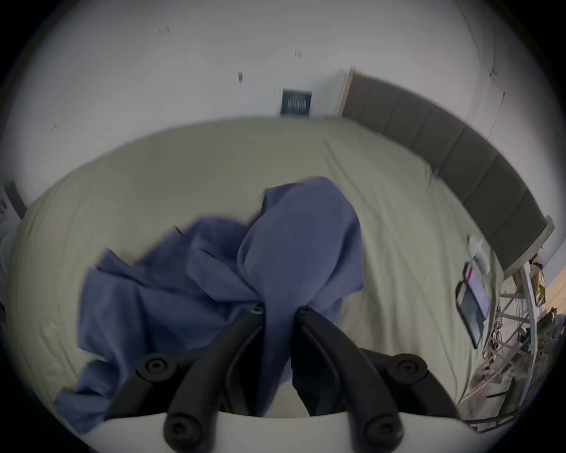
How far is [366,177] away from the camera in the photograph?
0.26 metres

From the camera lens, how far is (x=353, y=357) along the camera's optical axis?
0.05 m

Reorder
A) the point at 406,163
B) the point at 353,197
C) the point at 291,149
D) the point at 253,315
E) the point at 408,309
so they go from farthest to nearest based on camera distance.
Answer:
the point at 406,163, the point at 291,149, the point at 353,197, the point at 408,309, the point at 253,315

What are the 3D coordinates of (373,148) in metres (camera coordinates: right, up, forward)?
(0.217, 0.190, 0.339)

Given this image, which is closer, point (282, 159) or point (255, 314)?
point (255, 314)

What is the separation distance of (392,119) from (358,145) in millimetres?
439

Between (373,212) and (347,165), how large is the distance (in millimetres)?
106

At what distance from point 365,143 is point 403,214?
0.723ft

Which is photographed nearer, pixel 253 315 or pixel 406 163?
pixel 253 315

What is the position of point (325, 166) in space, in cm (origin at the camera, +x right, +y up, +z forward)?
(7.0, 10.1, 25.9)

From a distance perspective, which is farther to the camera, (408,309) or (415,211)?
(415,211)

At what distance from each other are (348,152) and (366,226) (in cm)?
18.0

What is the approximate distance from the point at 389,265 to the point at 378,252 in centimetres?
2.2

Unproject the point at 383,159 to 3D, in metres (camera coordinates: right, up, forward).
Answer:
(0.227, 0.153, 0.316)

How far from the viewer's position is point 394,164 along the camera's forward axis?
1.031 ft

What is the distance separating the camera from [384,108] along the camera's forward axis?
52.5cm

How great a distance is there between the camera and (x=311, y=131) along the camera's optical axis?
1.087 ft

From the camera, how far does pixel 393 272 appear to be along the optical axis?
6.66 inches

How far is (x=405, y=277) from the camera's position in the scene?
168 millimetres

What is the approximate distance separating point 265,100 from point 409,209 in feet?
1.95

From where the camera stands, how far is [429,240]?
0.21 m

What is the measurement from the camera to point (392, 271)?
169mm

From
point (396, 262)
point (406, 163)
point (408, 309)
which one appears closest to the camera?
point (408, 309)
